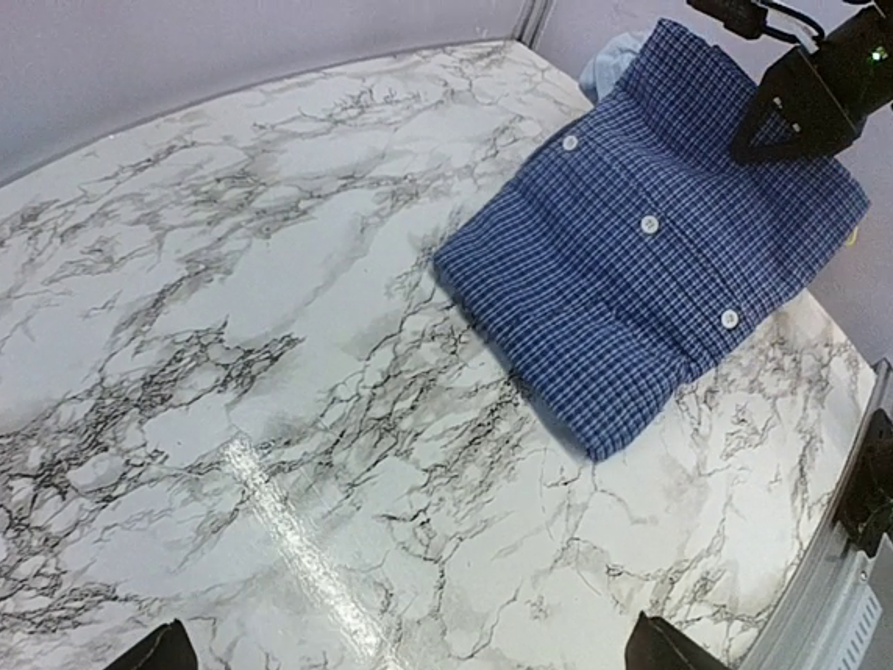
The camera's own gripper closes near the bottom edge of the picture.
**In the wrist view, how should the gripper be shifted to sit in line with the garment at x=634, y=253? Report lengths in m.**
0.160 meters to the right and 0.029 meters up.

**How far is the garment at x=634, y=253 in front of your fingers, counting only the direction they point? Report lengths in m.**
0.288 meters.

